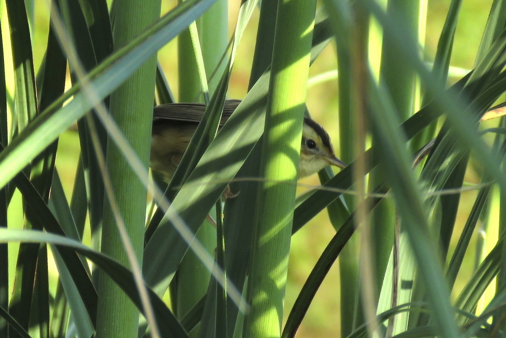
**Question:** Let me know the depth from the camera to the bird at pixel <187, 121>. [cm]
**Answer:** That's 39.5 centimetres.

